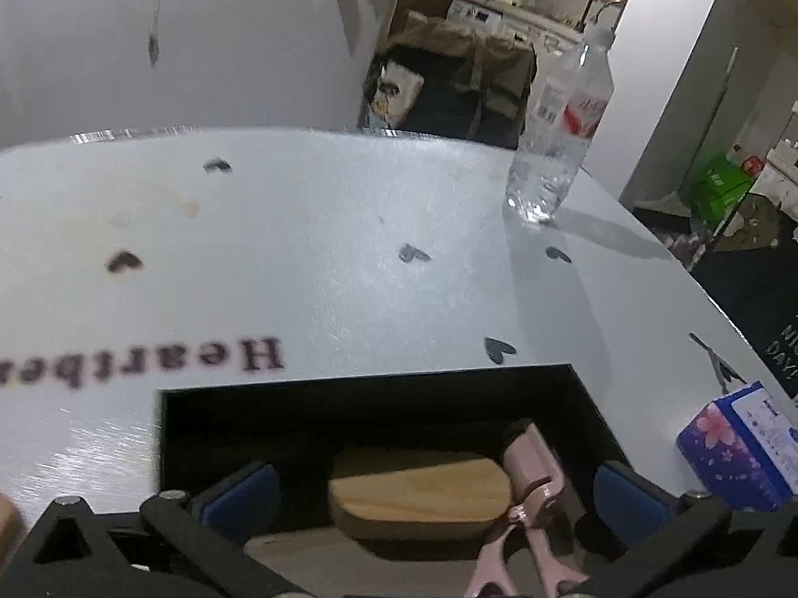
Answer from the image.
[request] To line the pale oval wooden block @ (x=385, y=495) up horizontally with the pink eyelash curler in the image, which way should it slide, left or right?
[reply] Right.
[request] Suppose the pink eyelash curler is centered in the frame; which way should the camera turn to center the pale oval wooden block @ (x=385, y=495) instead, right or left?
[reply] Left.
